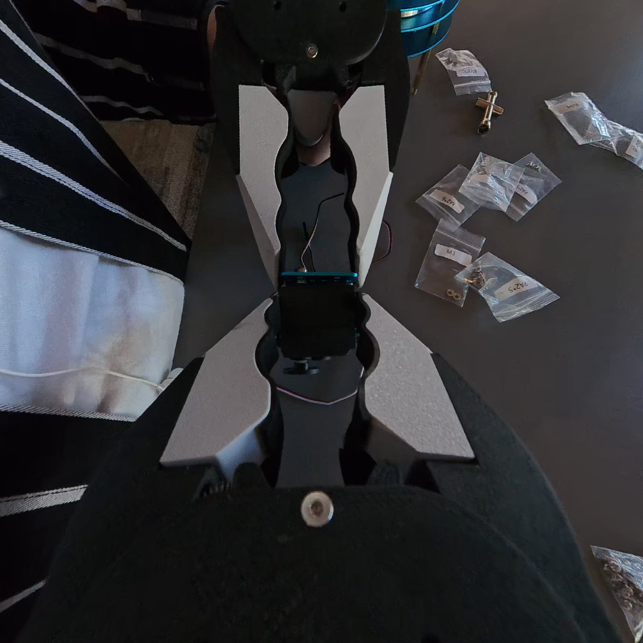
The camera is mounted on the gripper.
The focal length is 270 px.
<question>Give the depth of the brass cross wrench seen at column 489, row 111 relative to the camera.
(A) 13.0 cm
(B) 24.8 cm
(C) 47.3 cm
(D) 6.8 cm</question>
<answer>B</answer>
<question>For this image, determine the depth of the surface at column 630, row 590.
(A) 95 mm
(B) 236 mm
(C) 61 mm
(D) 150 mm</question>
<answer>D</answer>
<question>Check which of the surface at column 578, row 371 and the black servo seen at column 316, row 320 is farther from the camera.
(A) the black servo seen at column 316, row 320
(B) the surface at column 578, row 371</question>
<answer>B</answer>
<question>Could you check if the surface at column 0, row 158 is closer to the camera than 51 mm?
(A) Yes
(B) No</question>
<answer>B</answer>
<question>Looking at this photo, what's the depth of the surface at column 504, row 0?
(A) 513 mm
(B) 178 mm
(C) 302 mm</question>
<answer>C</answer>
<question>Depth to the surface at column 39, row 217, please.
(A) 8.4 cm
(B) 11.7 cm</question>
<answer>B</answer>
